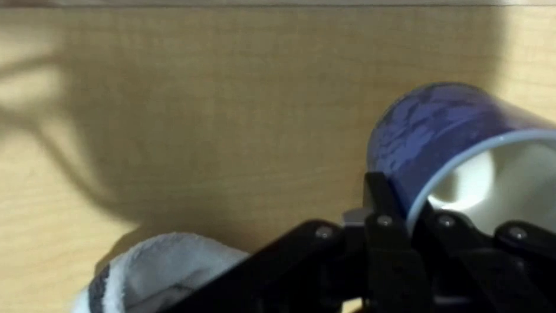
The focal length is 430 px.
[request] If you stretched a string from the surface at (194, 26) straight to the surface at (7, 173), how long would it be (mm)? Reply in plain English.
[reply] Between the surface at (194, 26) and the surface at (7, 173), the distance is 127 millimetres.
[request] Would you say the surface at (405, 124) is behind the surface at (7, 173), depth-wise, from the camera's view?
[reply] No.
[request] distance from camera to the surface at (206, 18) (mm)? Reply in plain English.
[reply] From the lens, the surface at (206, 18) is about 218 millimetres away.
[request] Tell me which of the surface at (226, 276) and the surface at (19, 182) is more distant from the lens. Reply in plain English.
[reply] Out of the surface at (226, 276) and the surface at (19, 182), the one further from the camera is the surface at (19, 182).
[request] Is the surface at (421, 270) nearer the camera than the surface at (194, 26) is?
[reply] Yes.
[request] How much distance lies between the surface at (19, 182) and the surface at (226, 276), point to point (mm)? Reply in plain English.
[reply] The real-world distance between the surface at (19, 182) and the surface at (226, 276) is approximately 188 millimetres.
